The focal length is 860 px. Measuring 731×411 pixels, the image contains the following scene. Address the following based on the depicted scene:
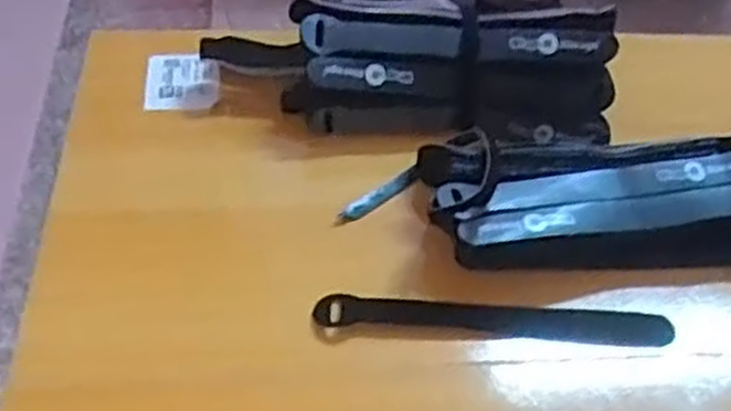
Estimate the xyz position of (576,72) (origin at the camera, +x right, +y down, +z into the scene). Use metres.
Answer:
(0.136, -0.085, 0.548)

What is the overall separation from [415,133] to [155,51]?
0.20m

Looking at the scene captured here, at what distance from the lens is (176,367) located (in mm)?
435

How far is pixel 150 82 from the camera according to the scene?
1.958ft

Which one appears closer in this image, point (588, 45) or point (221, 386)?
point (221, 386)

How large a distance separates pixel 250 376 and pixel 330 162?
164 mm

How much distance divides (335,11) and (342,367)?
0.24m

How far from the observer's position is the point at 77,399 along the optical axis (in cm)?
41.2

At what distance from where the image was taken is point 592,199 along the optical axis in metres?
0.48

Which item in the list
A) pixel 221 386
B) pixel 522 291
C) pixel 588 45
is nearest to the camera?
pixel 221 386

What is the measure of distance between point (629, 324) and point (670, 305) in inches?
1.12

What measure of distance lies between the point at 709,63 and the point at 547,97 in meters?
0.15

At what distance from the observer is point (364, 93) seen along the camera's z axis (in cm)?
55.1

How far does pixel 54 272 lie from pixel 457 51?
0.27 meters

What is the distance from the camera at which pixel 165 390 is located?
0.42m

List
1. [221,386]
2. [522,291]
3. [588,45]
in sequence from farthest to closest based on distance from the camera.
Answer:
[588,45] → [522,291] → [221,386]

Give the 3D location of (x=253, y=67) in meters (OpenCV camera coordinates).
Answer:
(-0.076, -0.094, 0.597)

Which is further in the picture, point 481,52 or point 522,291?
point 481,52

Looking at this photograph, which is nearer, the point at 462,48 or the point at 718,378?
the point at 718,378

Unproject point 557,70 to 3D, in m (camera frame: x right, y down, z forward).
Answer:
(0.123, -0.086, 0.548)

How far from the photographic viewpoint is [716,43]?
24.10 inches

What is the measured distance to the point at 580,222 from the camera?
469 millimetres

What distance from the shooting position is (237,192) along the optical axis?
0.53m
